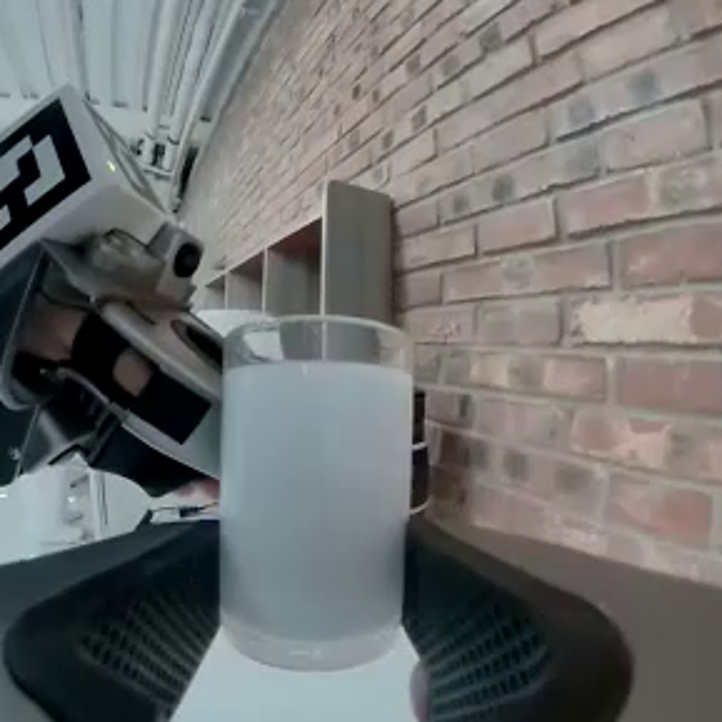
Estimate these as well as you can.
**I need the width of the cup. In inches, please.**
About 1.9 inches, judging by the image.

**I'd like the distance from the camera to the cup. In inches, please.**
3.2 inches from the camera.

